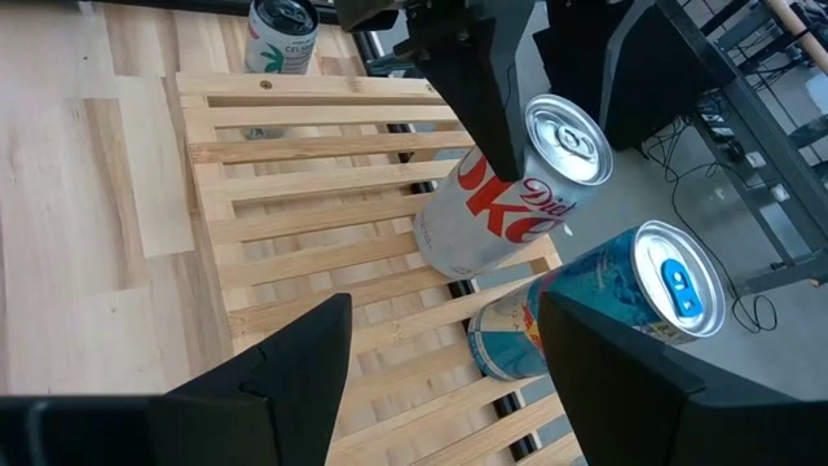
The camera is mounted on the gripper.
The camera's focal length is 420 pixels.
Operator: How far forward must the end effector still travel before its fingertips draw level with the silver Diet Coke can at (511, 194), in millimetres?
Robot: approx. 101 mm
